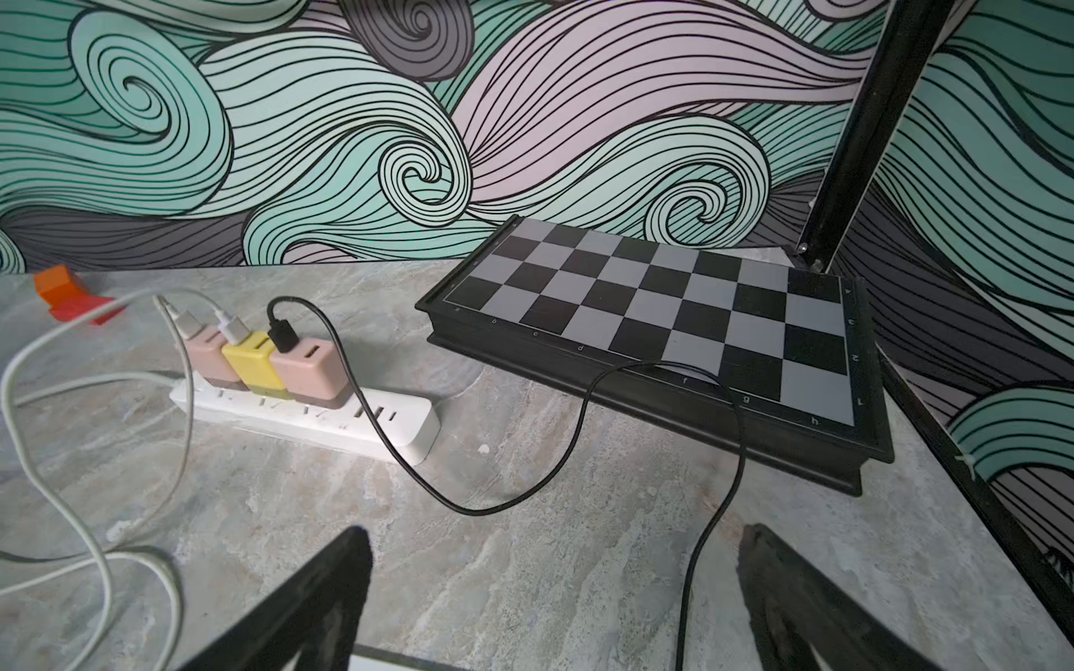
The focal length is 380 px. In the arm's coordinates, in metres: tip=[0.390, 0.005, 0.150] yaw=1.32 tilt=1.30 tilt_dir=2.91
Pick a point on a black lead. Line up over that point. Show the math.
Black lead: at (477, 512)
Spot straight below the gripper: (572, 663)
Offset right in the image ≈ -0.059 m
Offset up in the image ≈ 0.072 m
Image right, in the arm's axes = (cos(yaw), sin(yaw)) = (cos(1.32), sin(1.32)) = (0.248, 0.969)
Image up, in the arm's axes = (-sin(yaw), cos(yaw)) = (-0.969, 0.248)
Move = offset right * image right + offset up * image up = -0.059 * (0.248, 0.969) + 0.072 * (-0.969, 0.248) = (-0.084, -0.039) m
New position = tip + move = (0.390, 0.005) + (-0.084, -0.039) = (0.306, -0.034) m
Distance to move = sqrt((-0.084)^2 + (-0.039)^2) = 0.093 m
Already lined up (within 0.02 m)? 0.093 >= 0.02, so no
